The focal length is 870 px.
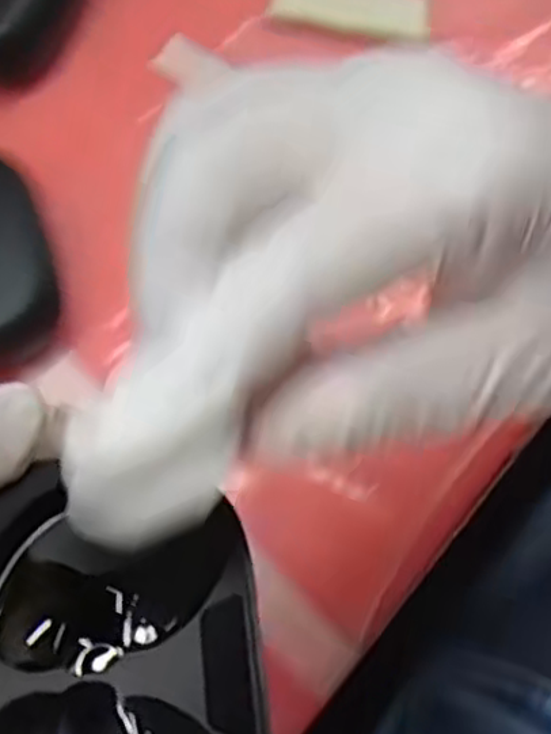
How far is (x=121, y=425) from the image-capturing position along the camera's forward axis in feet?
0.44

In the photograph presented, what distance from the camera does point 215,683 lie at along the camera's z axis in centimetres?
15.1

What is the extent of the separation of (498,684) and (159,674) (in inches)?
8.70

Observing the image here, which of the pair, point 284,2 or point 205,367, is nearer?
point 205,367

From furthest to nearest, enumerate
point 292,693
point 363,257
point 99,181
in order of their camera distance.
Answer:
point 99,181
point 292,693
point 363,257

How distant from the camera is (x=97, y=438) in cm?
13.6

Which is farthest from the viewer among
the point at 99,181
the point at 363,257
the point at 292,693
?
the point at 99,181

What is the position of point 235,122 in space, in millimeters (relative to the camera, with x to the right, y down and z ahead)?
(-7, -42, 148)

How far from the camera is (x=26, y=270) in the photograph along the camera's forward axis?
29.9 cm

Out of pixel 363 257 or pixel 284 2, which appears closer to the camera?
pixel 363 257

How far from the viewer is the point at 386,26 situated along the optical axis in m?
0.37

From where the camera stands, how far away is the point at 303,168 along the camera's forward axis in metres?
0.14

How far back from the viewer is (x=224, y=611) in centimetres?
15.7

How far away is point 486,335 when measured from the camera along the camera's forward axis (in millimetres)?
151

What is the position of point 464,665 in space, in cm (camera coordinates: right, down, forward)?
(7.5, 11.7, 34.7)

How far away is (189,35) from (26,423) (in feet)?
0.90

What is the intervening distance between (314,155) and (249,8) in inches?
10.57

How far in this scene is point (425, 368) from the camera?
151mm

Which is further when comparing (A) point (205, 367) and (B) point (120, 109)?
(B) point (120, 109)

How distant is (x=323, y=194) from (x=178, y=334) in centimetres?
3.3

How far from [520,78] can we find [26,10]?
217 millimetres

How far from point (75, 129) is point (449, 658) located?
0.27m

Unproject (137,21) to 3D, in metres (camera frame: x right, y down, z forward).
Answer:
(-0.062, -0.155, 0.382)
